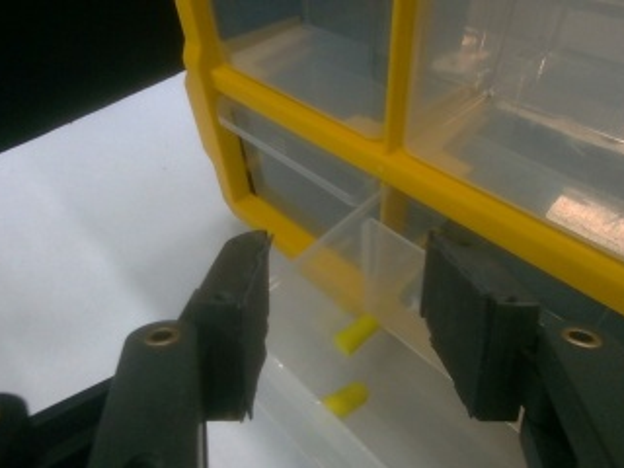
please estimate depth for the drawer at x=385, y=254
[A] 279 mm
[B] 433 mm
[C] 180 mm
[C]
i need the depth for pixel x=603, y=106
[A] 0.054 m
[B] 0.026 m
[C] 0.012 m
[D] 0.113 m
[D]
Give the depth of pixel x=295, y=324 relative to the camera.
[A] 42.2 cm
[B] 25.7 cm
[B]
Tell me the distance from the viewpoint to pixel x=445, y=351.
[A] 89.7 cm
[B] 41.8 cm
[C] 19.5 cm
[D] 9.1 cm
[D]
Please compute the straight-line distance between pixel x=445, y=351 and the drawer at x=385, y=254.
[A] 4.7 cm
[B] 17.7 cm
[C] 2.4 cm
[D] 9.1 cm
[D]
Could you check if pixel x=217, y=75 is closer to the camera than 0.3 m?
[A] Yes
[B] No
[A]
